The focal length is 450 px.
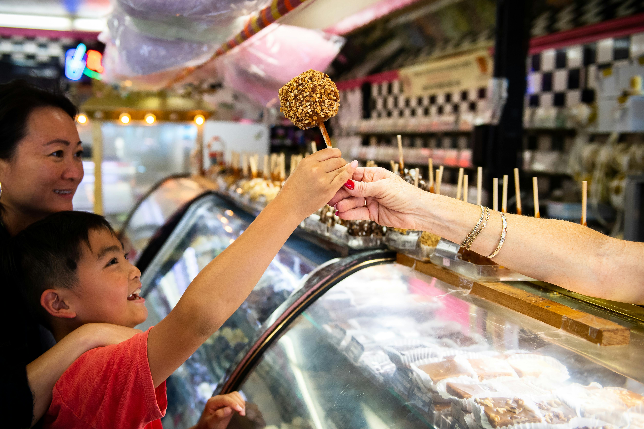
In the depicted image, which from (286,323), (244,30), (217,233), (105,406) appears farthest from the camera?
(217,233)

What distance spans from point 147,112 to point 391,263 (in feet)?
12.6

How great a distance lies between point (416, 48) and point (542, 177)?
8.31ft

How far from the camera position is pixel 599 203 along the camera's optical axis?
425 cm

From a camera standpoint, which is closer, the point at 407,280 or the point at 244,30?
the point at 407,280

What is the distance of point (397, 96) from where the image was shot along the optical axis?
705 cm

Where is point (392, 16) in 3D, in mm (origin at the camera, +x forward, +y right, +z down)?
(5422, 843, -2380)

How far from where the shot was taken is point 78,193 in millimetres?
6918

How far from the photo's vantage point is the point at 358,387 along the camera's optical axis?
1.29 m

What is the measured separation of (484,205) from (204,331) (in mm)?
3867

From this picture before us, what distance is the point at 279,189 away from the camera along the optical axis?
2.67m

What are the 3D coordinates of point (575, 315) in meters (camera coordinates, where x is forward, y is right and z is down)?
(1.13, 0.64, 0.25)

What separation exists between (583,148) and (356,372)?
13.0 ft

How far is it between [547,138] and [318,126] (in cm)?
446

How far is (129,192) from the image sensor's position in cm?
611

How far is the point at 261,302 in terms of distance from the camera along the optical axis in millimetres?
1980

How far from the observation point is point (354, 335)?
1434 millimetres

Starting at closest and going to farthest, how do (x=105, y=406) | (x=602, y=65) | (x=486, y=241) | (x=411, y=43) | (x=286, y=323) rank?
(x=105, y=406)
(x=486, y=241)
(x=286, y=323)
(x=602, y=65)
(x=411, y=43)

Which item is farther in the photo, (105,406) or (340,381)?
(340,381)

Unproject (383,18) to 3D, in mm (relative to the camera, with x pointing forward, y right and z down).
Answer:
(5527, 751, -2403)

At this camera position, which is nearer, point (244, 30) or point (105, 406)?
point (105, 406)

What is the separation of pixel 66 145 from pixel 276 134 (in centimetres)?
849

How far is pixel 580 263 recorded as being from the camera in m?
1.21
